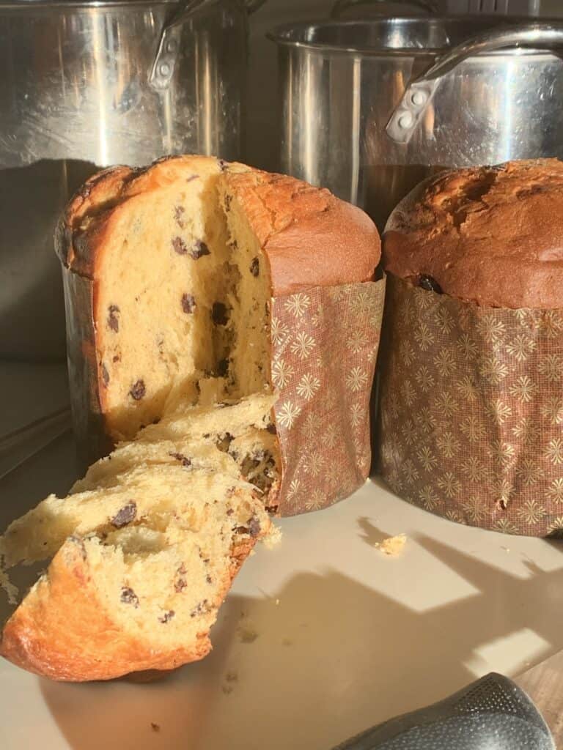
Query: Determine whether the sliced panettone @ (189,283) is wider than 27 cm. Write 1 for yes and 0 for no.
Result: 0
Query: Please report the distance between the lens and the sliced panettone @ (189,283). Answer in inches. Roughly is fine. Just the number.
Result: 27
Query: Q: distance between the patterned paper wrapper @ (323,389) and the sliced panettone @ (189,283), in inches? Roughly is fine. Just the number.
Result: 4
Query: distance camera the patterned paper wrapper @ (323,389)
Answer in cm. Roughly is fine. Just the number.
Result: 66
